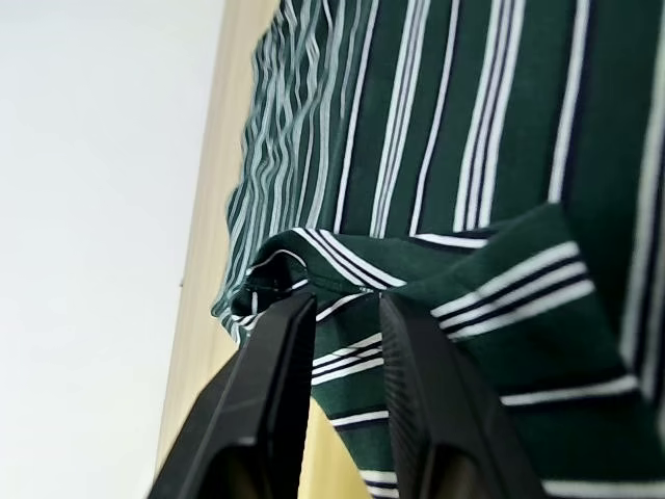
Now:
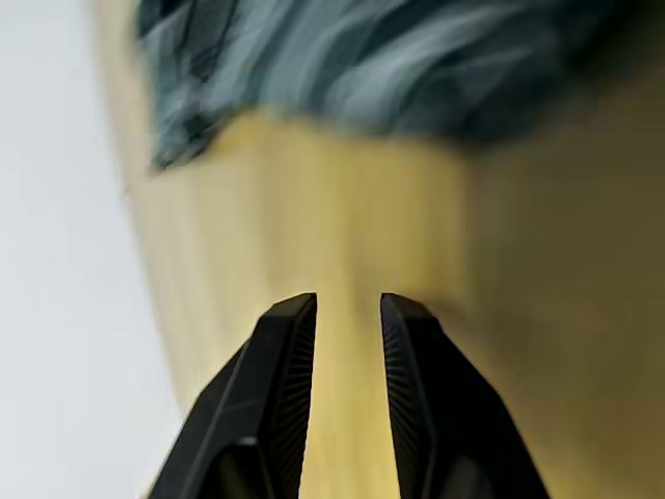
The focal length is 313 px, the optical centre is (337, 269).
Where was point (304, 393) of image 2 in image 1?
on the gripper
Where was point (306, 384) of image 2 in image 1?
on the gripper
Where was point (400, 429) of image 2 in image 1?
on the gripper
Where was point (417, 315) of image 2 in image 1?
on the gripper
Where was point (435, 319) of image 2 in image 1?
on the gripper
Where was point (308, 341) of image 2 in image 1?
on the gripper
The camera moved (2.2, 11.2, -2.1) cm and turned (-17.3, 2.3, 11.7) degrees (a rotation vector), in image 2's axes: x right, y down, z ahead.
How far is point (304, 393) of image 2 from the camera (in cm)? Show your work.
In image 1: it moves with the camera, so can't triangulate
Depth: about 7.6 cm
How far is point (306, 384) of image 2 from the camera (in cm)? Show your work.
In image 1: it moves with the camera, so can't triangulate
Depth: about 7.7 cm
